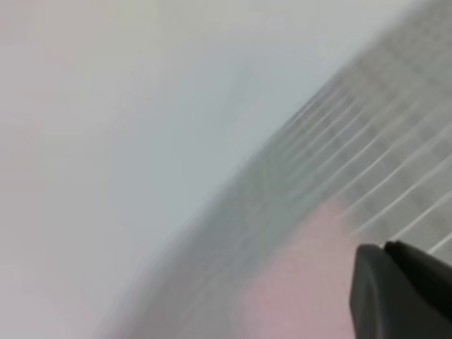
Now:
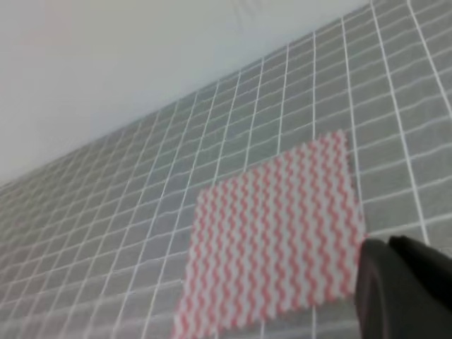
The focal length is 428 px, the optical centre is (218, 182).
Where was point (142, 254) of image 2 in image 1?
out of view
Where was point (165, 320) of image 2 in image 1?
out of view
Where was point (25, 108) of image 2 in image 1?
[64, 272]
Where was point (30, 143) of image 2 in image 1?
[76, 302]
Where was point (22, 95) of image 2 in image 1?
[59, 261]
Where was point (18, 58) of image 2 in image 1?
[46, 231]
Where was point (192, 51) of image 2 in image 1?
[190, 172]
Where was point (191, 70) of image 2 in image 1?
[195, 189]
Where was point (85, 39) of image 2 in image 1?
[97, 195]
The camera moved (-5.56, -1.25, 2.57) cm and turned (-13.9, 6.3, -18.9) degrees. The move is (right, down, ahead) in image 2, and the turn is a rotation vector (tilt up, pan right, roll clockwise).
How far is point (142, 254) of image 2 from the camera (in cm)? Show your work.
In image 1: out of view, so can't triangulate
Depth ≈ 54.5 cm
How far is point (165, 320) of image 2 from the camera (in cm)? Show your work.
In image 1: out of view, so can't triangulate
Depth ≈ 43.9 cm
